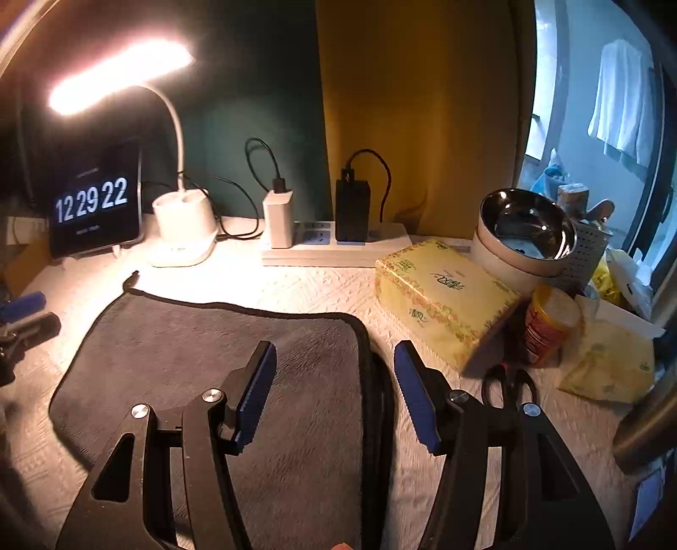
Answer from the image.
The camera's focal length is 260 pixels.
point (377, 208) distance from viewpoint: 348 mm
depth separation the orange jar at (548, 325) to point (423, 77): 42 mm
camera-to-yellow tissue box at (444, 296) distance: 202 mm
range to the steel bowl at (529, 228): 229 mm
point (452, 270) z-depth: 226 mm
